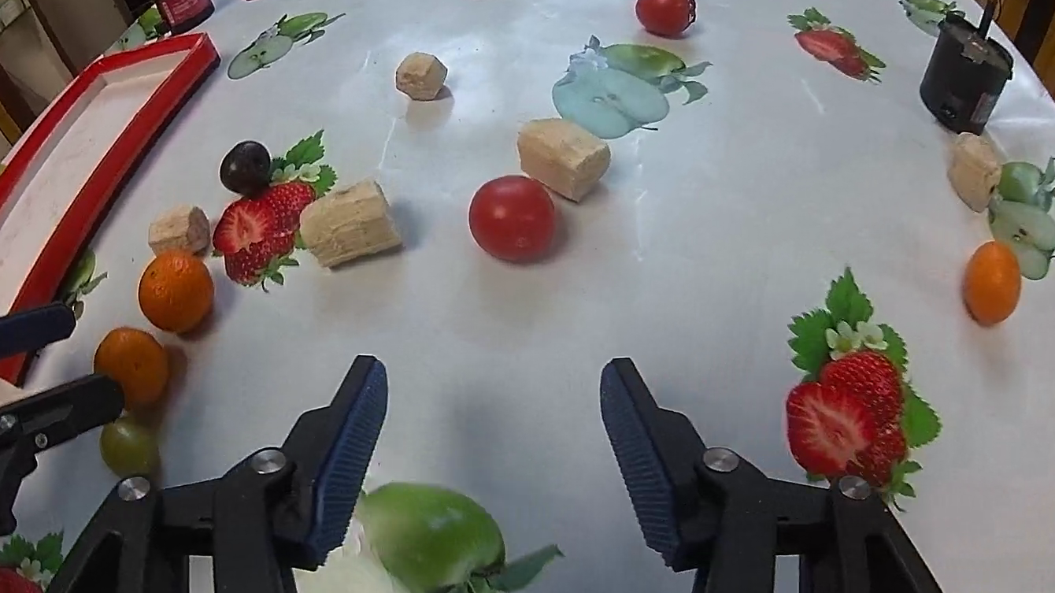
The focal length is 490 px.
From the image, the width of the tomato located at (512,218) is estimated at 34 millimetres.
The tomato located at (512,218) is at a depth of 171 millimetres.
